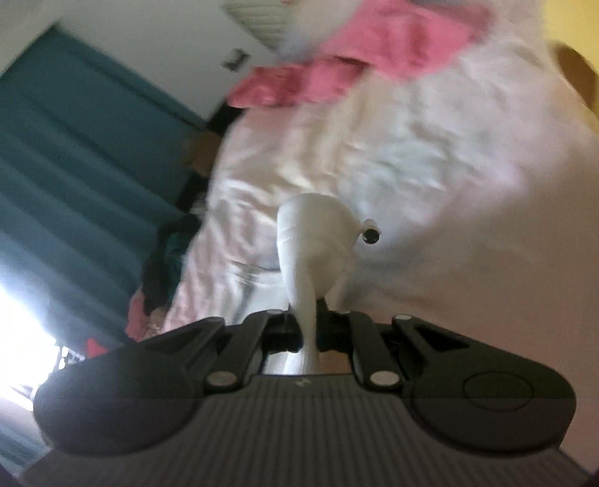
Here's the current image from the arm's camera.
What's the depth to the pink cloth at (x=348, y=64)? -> Roughly 52.3 centimetres
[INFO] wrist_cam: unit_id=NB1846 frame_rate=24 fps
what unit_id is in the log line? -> The unit_id is NB1846.
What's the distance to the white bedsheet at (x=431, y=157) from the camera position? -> Roughly 30.7 centimetres
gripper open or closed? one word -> Closed
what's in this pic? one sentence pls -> A black two-finger gripper is holding a piece of white fabric over a pale, patterned sheet.
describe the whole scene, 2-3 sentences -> The view is tilted and looks past dark gripper fingers pinching white fabric above a pale, patterned sheet. Bright pink cloth lies toward the far end of the sheet. Blue-green curtains hang on the left, with strong light coming in beside them.
